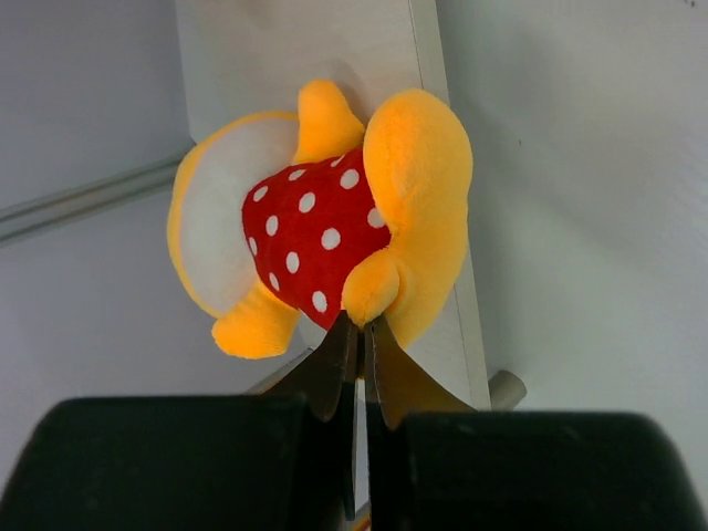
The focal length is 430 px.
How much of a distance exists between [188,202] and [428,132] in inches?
4.78

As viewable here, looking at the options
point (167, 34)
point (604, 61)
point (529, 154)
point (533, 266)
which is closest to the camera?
point (604, 61)

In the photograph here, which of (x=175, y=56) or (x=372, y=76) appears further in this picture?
(x=175, y=56)

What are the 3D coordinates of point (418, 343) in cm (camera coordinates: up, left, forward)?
(-4.7, -3.6, 26.5)

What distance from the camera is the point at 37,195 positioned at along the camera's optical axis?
0.525 m

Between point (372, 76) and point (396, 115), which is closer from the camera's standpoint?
point (396, 115)

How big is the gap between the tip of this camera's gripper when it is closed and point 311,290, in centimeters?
2.4

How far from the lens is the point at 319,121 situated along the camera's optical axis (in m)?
0.186

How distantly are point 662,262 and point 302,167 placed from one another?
0.561 ft

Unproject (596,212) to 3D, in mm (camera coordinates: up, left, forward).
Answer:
(26, -117, 212)

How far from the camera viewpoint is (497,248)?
0.270 meters

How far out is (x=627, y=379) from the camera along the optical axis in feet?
0.789

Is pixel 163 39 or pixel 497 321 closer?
pixel 497 321

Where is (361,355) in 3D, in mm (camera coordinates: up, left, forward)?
(-22, 0, 104)

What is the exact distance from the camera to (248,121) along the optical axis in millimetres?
213

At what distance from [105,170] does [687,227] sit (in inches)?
24.28

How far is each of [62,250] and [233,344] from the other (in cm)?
44.5

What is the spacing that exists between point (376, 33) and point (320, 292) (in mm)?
115

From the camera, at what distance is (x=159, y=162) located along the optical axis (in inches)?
23.81

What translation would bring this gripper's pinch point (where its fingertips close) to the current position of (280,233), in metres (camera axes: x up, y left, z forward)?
(0.032, 0.032, 0.021)

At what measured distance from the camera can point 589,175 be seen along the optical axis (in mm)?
207

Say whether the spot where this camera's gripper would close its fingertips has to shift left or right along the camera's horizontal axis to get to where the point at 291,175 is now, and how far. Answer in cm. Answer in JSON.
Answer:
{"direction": "left", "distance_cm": 3.0}

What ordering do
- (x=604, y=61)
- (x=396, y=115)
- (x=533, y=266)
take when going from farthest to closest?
(x=533, y=266)
(x=604, y=61)
(x=396, y=115)

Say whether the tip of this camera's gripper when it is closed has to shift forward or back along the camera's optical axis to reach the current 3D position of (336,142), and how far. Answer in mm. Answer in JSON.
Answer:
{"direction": "forward", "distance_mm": 38}

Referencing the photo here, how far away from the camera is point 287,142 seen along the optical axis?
205 mm

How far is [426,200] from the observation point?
0.140 metres

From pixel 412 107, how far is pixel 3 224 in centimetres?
56.6
